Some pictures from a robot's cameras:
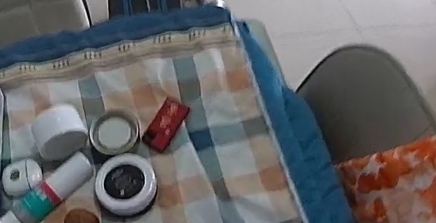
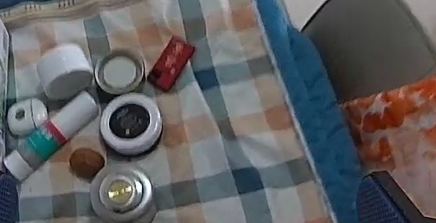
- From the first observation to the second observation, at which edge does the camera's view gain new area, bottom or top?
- Bottom.
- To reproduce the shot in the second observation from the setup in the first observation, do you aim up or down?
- Down.
